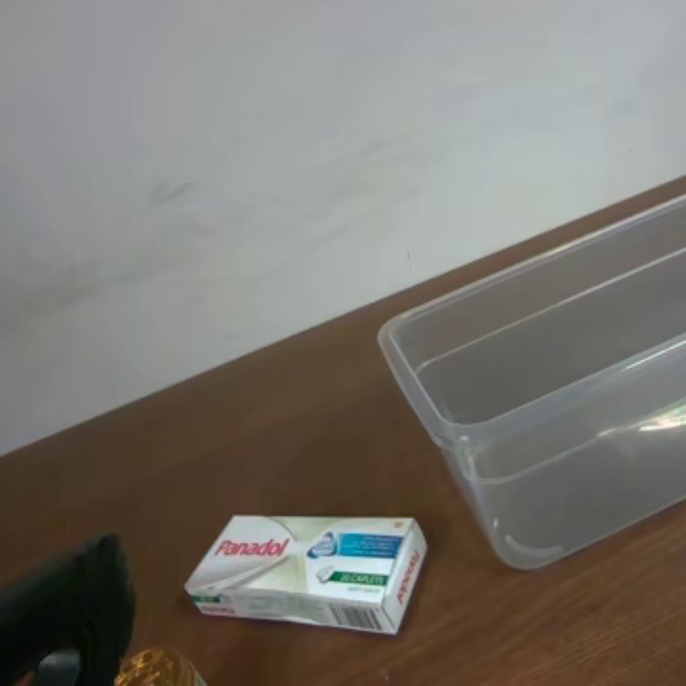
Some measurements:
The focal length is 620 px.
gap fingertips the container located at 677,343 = 19.4 centimeters.
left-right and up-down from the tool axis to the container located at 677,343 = 10.0 centimeters right, 4.1 centimeters down.
